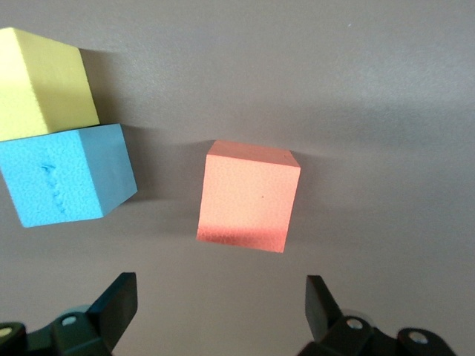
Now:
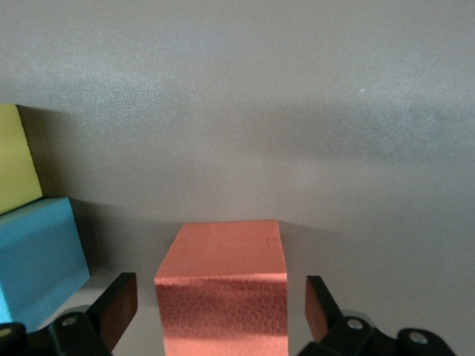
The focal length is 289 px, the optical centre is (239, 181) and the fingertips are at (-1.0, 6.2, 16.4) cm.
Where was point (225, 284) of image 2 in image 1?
[257, 168]
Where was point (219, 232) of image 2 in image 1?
[246, 147]
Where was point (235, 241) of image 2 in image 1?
[259, 152]
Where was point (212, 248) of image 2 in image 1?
[243, 151]
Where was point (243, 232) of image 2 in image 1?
[264, 149]
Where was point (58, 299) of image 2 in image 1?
[119, 200]
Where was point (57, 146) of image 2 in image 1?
[111, 82]
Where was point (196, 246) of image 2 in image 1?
[231, 148]
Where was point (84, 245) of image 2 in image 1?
[132, 164]
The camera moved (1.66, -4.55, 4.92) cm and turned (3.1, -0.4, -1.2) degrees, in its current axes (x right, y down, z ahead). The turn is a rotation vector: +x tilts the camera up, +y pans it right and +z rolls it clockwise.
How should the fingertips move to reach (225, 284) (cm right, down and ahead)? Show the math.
Match in image 1: (257, 168)
Lens distortion: small
Without the rotation = (257, 168) rotated by (-3.1, 0.4, 1.2) degrees = (259, 184)
Disparity in y = 184 - 284 = -100 px
Pixels from centre = 184 - 181 = 3 px
Depth = (focal length × move down - pixels from centre × move ahead) / disparity = (289 × (-4.55) - 3 × 4.92) / (-100) = (-1314.95 - 14.76) / (-100) = -1329.71 / (-100) = 13.3 cm
Right of the camera = (x - centre x) × depth / focal length = (225 - 239) × 13.3 / 289 = -0.6 cm
Down from the camera = (y - centre y) × depth / focal length = (284 - 181) × 13.3 / 289 = 4.7 cm
From the fingertips = (right, down, depth) - fingertips = (-0.6, 4.7, 13.3) - (-1.0, 6.2, 16.4) = (0.4, -1.5, -3.1) cm
Between the fingers? maybe
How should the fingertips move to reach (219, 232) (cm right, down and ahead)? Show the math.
Match in image 1: (246, 147)
Lens distortion: small
Without the rotation = (246, 147) rotated by (-3.1, 0.4, 1.2) degrees = (249, 163)
Disparity in y = 163 - 232 = -69 px
Pixels from centre = 163 - 181 = -18 px
Depth = (focal length × move down - pixels from centre × move ahead) / disparity = (289 × (-4.55) - (-18) × 4.92) / (-69) = (-1314.95 - (-88.56)) / (-69) = -1226.39 / (-69) = 17.8 cm
Right of the camera = (x - centre x) × depth / focal length = (219 - 239) × 17.8 / 289 = -1.2 cm
Down from the camera = (y - centre y) × depth / focal length = (232 - 181) × 17.8 / 289 = 3.1 cm
From the fingertips = (right, down, depth) - fingertips = (-1.2, 3.1, 17.8) - (-1.0, 6.2, 16.4) = (-0.2, -3.1, 1.4) cm
Between the fingers? no
